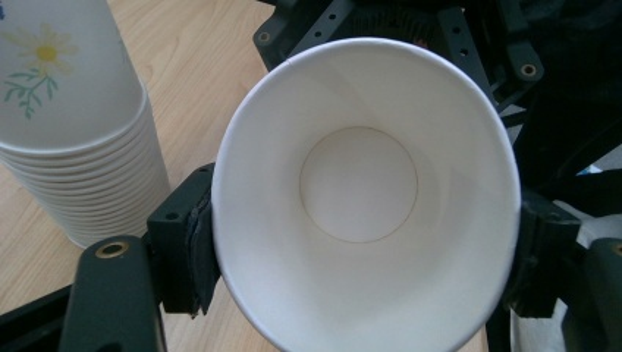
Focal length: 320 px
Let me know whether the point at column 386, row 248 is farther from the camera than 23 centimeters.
no
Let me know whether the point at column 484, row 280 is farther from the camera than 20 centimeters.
no
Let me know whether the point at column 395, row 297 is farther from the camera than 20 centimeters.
no
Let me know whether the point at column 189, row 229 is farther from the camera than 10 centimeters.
no
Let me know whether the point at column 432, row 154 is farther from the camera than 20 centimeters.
no
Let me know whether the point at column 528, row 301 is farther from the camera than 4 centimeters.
yes
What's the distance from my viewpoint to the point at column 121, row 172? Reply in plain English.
Estimated at 17 centimeters.
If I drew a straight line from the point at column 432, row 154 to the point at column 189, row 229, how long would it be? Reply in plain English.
Around 7 centimeters, point to point.
